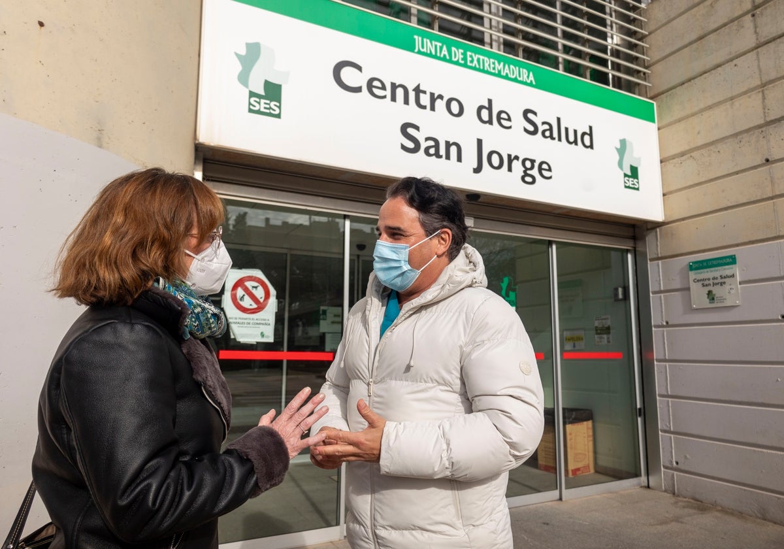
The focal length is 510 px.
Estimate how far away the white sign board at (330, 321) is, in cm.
399.2
